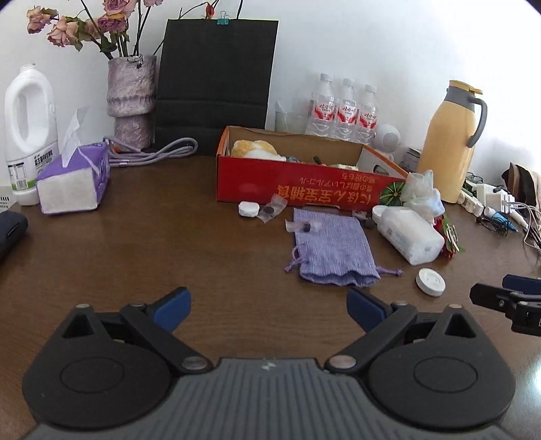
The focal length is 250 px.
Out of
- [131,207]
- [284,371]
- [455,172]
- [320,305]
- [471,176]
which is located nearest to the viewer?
[284,371]

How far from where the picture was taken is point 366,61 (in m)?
0.544

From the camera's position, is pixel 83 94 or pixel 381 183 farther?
pixel 83 94

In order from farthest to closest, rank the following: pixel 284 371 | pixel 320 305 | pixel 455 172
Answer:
pixel 455 172 > pixel 320 305 > pixel 284 371

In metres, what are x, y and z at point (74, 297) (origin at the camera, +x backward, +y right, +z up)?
(-0.180, -0.184, -0.066)

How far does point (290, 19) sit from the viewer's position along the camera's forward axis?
1.568 ft

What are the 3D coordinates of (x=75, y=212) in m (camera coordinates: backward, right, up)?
(-0.293, -0.287, 0.021)

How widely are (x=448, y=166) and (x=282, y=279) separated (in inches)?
20.67

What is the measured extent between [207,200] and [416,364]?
1.149 ft

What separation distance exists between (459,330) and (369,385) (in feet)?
0.169

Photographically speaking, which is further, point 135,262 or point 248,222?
point 248,222

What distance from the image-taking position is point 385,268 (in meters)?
0.274

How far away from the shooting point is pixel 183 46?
0.421 meters

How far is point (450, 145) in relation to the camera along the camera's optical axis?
1.537ft

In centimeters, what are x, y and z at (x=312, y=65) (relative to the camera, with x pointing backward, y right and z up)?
(-55.1, 11.2, 41.7)

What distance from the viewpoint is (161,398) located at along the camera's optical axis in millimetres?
43

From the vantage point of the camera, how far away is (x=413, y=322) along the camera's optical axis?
0.258 ft

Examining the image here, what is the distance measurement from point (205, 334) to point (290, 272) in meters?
0.111

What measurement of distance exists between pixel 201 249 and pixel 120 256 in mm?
92

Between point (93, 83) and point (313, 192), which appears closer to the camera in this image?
point (313, 192)

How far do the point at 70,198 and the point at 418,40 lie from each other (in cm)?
91.1

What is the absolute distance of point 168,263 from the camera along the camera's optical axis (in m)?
0.244

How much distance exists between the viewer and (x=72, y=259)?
0.715 ft
